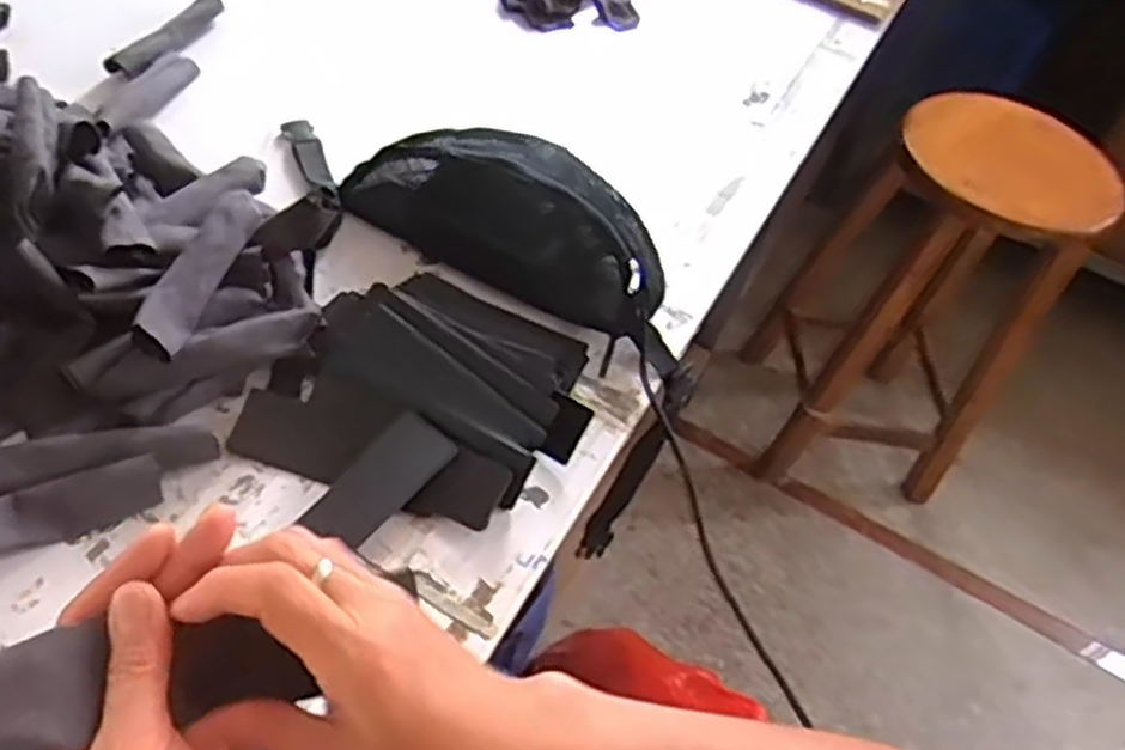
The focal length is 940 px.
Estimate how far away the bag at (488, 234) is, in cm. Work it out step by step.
Edges: (360, 163), (663, 299)
Actual size ≈ 27.6 cm
Size in the image = √((663 - 360)² + (299 - 163)²) = 332 px
Depth = focal length × actual size / size in the image = 940 × 27.6 / 332 = 78.1 cm
